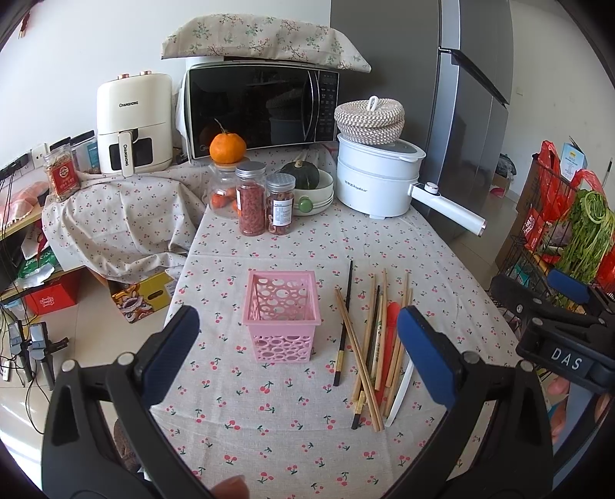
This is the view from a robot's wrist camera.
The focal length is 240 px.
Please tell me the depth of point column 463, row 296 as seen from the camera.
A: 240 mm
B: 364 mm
B
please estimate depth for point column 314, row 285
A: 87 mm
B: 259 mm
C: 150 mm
B
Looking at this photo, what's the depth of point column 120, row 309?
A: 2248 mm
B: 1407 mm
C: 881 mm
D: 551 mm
D
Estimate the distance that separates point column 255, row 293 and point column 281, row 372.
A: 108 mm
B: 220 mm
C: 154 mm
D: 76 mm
A
